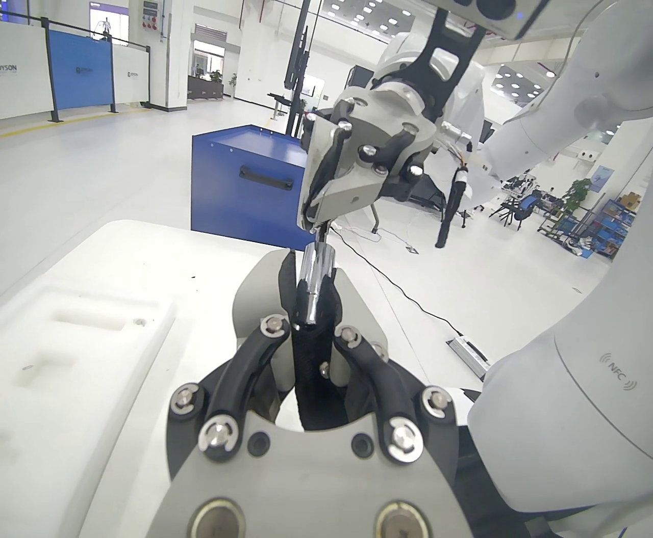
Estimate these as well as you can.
Between pixel (153, 193) and pixel (519, 269), the one closer to the camera is pixel (153, 193).
Of pixel (165, 273) and pixel (110, 504), the camera is closer to pixel (110, 504).
The extra depth of pixel (507, 197) over pixel (75, 501) is 546 centimetres.
